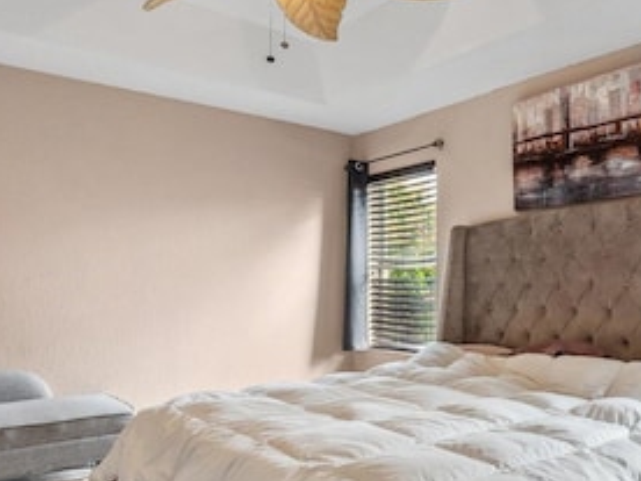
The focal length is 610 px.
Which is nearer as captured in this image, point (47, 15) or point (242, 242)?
point (47, 15)

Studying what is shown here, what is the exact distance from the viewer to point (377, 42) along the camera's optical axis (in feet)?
12.3

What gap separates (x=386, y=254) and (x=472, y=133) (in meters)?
1.30

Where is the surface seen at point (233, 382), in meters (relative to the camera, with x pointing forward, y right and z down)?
(4.57, -0.58, 1.03)

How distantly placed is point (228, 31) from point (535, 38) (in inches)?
71.7

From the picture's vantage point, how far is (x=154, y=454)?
83.9 inches

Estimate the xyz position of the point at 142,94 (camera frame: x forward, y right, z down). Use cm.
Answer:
(437, -107, -92)

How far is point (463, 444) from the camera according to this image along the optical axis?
5.08ft

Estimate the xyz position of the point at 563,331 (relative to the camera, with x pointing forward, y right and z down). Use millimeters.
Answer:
(3093, 1326, 492)

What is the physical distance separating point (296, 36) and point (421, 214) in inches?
57.9

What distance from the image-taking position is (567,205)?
3.23 metres

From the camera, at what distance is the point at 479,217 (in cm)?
388

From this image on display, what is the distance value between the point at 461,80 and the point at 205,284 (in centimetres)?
223

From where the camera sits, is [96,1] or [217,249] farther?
[217,249]

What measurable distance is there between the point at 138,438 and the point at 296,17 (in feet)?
5.50

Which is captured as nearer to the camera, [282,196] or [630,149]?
[630,149]

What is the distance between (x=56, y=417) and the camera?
134 inches

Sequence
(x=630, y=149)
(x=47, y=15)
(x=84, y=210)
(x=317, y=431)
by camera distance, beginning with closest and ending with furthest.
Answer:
(x=317, y=431), (x=630, y=149), (x=47, y=15), (x=84, y=210)

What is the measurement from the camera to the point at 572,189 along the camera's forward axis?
3.20 m

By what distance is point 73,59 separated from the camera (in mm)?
3856

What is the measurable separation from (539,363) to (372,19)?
2.26 metres

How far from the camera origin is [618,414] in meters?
1.80

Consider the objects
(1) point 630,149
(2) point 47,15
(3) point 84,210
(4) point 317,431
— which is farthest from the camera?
(3) point 84,210
